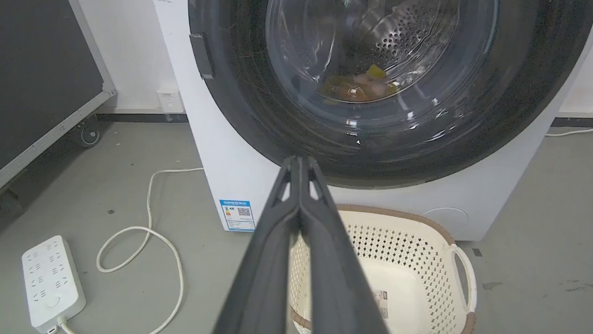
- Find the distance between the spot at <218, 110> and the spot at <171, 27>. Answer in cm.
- Approx. 14.0 cm.
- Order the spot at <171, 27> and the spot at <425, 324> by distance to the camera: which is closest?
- The spot at <171, 27>.
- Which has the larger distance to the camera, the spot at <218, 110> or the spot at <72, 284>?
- The spot at <72, 284>.
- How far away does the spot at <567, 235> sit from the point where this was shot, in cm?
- Approx. 64.1 cm.
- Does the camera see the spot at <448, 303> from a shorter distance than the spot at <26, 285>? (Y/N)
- Y.
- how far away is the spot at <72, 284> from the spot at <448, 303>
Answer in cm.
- Approx. 77.1 cm.
